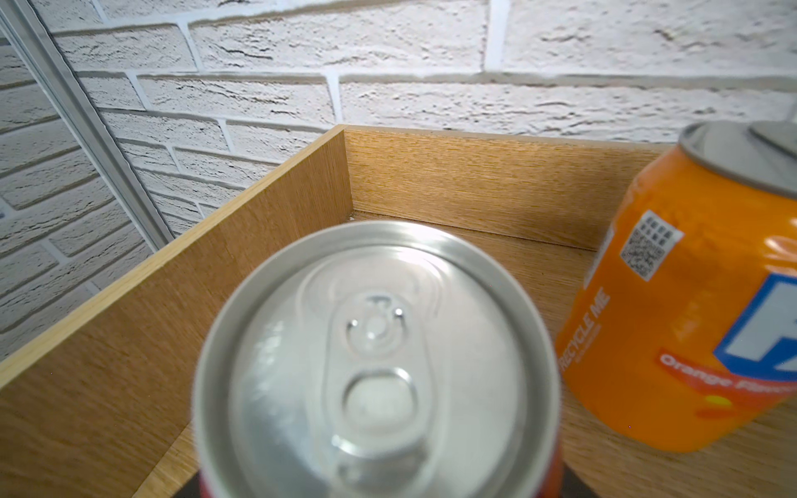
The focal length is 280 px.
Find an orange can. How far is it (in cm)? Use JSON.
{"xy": [690, 302], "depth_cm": 8.4}
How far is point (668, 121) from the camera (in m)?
0.180
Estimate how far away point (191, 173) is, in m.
0.449
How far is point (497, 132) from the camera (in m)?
0.227
